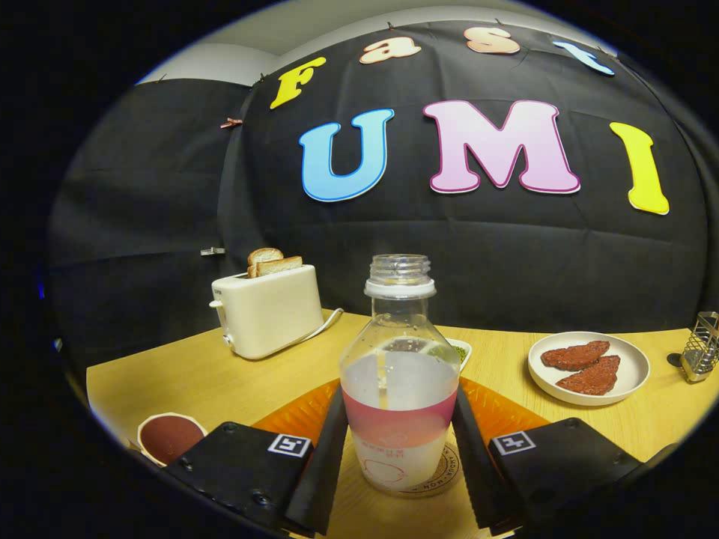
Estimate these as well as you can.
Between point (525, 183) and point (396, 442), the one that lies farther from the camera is point (525, 183).
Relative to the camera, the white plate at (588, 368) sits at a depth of 17.5 centimeters.
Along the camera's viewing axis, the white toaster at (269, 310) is 42.5 centimeters out.
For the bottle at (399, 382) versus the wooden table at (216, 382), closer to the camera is the bottle.
